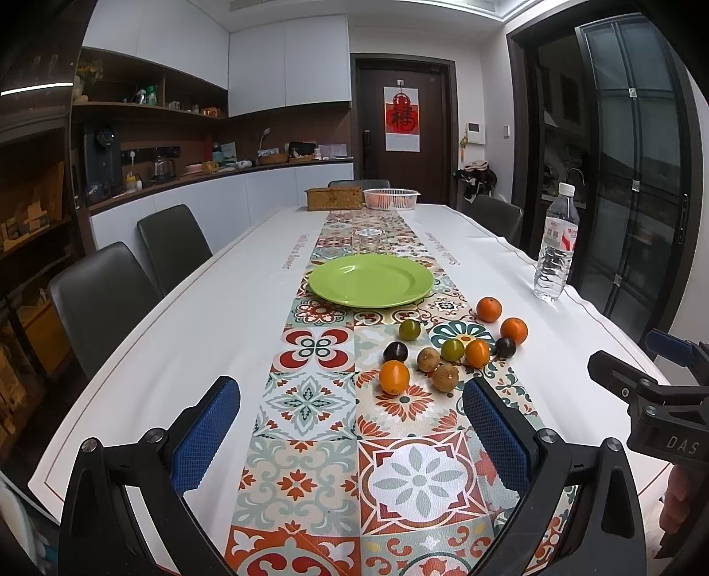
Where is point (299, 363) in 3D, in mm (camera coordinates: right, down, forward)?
(-61, 74, 312)

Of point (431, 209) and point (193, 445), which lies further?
point (431, 209)

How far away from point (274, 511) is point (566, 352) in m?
0.40

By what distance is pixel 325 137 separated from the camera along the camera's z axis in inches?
80.16

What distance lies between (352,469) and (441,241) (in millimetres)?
657

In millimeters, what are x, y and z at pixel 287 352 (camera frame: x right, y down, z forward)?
(-79, 64, 330)

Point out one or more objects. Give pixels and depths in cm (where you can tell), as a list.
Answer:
- white basket (391, 198): 111.5 cm
- water bottle (556, 244)
- green plate (371, 280): 49.3 cm
- wicker box (335, 198): 116.0 cm

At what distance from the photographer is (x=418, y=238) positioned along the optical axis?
755 mm

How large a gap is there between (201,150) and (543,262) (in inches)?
98.82

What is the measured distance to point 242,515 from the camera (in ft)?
0.49

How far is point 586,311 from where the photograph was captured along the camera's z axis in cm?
37.8

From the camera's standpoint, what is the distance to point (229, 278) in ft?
1.79

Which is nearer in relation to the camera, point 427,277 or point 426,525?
point 426,525

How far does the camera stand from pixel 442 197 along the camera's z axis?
96.36 inches

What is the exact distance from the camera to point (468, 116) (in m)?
1.91

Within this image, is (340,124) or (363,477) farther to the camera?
(340,124)

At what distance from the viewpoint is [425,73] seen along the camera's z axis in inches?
73.27

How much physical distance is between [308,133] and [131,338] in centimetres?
224.8
